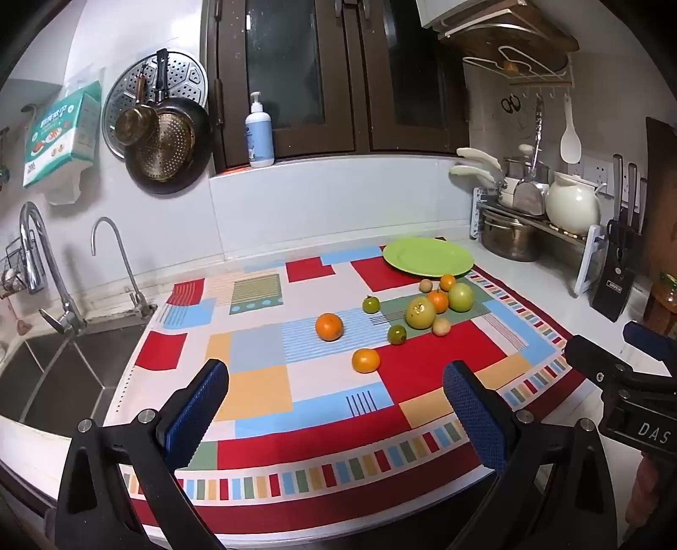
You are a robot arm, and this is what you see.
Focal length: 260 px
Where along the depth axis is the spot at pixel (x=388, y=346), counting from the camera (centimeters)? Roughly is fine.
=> Approx. 36cm.
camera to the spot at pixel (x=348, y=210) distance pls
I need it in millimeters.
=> Approx. 632mm.
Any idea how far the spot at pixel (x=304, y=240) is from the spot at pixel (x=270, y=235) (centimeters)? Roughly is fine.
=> Approx. 9cm.
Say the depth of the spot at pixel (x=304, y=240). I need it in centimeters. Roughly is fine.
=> Approx. 64cm.
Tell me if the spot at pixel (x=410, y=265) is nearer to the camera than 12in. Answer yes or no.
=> No.
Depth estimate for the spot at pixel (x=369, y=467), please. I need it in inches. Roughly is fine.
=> Approx. 8in.
